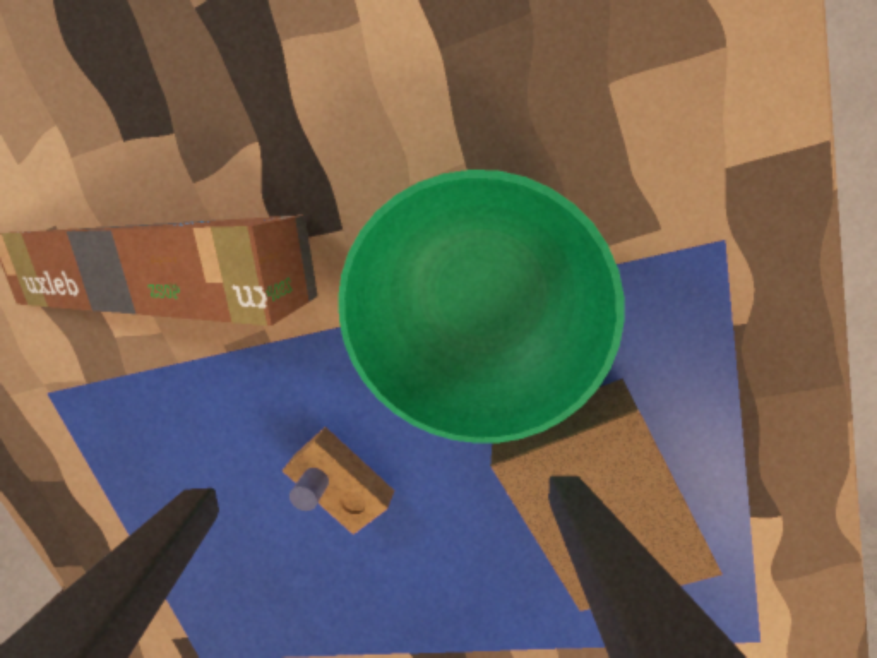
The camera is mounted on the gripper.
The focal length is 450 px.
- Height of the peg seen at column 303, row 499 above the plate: 2 cm
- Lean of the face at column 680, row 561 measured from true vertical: 90°
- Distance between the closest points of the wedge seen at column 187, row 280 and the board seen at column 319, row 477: 8 cm
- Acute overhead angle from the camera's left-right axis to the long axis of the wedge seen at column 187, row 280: 4°
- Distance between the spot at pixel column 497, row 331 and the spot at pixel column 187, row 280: 16 cm
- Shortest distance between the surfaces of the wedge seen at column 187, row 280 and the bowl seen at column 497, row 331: 3 cm
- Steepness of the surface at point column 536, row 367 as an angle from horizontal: 51°
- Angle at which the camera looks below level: 68°
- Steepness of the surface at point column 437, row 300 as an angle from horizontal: 4°
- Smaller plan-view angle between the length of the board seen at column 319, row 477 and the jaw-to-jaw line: 46°
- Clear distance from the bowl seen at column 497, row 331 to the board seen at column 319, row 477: 8 cm
